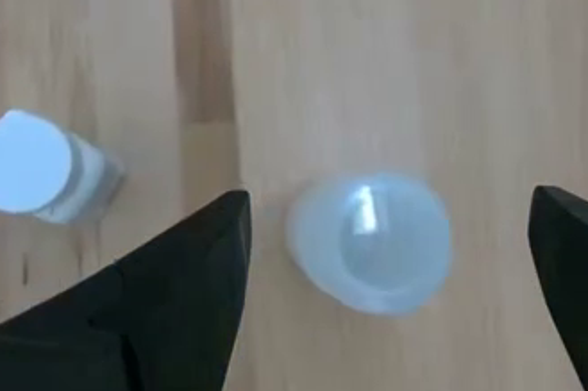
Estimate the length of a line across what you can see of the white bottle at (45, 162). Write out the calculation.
Actual span ≈ 3.6 cm
Endpoints: (21, 213), (62, 130)
Span in pixels = √((62 − 21)² + (213 − 130)²) = 93 px
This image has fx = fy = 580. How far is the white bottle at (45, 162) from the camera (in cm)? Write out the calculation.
Depth = focal length × actual span / span in pixels = 580 × 3.6 / 93 = 22.5 cm
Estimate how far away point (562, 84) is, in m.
0.207
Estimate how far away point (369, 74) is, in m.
0.194
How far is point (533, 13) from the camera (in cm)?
20.9
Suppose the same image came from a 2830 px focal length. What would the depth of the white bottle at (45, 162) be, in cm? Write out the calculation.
Depth = focal length × actual span / span in pixels = 2830 × 3.6 / 93 = 109.5 cm
